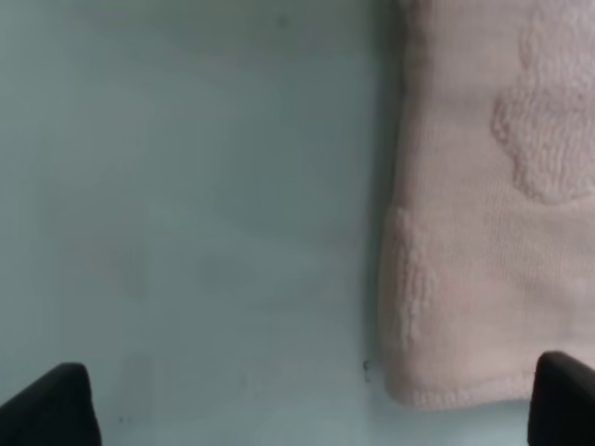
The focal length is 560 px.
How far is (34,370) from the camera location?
0.562 ft

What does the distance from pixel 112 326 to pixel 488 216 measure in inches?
4.33

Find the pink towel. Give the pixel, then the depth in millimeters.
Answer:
(493, 261), 151 millimeters

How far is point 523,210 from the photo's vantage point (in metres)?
0.15

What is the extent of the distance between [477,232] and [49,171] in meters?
0.11

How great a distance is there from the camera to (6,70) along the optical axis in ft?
0.47

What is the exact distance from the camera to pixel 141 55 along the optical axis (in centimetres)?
14.4

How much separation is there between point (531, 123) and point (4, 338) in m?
0.16

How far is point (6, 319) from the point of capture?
166 millimetres

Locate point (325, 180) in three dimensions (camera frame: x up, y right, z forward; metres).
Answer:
(0.012, 0.007, 0.152)

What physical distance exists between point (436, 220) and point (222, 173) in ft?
0.19

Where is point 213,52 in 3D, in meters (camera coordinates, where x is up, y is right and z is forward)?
(0.043, -0.022, 0.143)

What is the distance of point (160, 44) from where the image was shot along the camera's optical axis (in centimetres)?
14.3

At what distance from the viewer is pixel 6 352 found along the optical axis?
0.556 ft

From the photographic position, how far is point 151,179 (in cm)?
15.3
